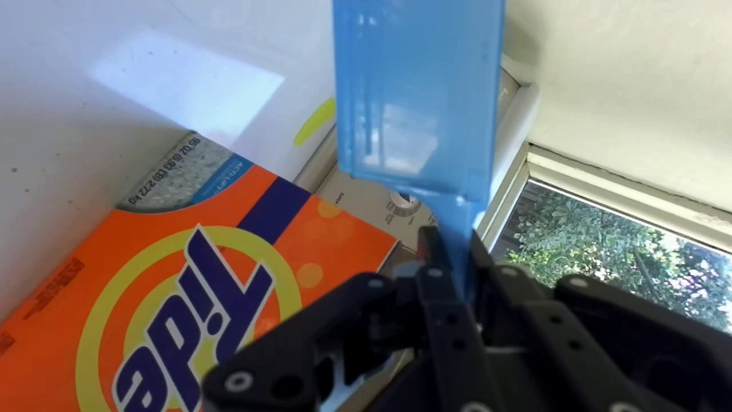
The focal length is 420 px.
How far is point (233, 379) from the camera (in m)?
0.084
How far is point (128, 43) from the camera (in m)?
0.251
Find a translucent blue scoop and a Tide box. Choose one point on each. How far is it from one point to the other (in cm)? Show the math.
Translucent blue scoop: at (418, 46), depth ≈ 13.5 cm
Tide box: at (199, 265), depth ≈ 25.9 cm
Difference across the image ≈ 14.9 cm
Depth difference = 25.9 − 13.5 = 12.4 cm
Distance = √(difference across the image² + depth difference²) = √(14.9² + 12.4²) = 19.4 cm
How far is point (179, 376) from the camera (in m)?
0.229
